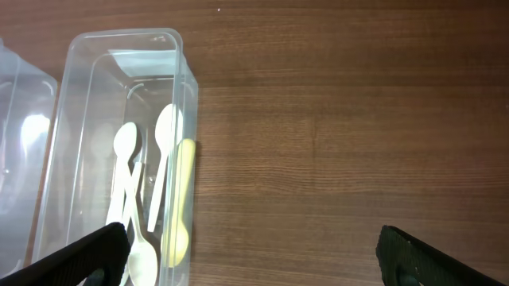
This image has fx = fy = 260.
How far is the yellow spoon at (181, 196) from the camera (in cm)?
32.4
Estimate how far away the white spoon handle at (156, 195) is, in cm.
33.9
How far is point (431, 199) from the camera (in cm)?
31.4
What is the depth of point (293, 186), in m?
0.331
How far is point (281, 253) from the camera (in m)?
0.315
